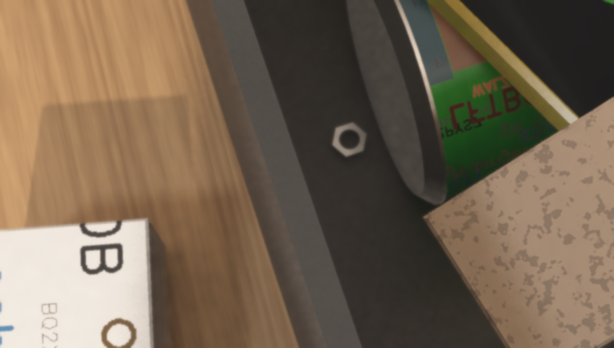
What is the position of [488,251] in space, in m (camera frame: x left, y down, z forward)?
(-0.036, 0.016, 0.226)

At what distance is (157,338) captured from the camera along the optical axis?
1.018 ft

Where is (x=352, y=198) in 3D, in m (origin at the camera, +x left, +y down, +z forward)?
(-0.014, 0.008, 0.349)

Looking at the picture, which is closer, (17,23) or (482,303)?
(482,303)

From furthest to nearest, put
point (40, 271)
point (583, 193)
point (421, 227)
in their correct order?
1. point (421, 227)
2. point (40, 271)
3. point (583, 193)

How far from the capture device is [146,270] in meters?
0.305

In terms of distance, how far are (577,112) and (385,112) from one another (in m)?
0.074

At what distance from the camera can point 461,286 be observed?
0.342 meters

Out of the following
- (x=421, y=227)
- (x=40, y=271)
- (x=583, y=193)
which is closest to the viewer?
(x=583, y=193)

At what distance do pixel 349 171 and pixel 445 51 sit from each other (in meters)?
0.077

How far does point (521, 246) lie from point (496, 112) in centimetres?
7.0

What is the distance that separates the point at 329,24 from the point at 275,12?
0.018 m

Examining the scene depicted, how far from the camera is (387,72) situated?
0.306 m

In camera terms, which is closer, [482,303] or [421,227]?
[482,303]

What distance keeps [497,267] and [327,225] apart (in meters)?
0.125

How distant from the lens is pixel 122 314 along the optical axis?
30.2 cm

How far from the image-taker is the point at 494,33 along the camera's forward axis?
275 millimetres

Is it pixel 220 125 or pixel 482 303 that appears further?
pixel 220 125

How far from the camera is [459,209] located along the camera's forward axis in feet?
0.743

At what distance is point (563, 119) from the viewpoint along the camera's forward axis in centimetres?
26.9

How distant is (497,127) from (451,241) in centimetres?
7.1

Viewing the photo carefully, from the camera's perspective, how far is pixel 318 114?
1.167 ft

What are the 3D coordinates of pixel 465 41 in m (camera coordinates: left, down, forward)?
(-0.040, -0.033, 0.283)
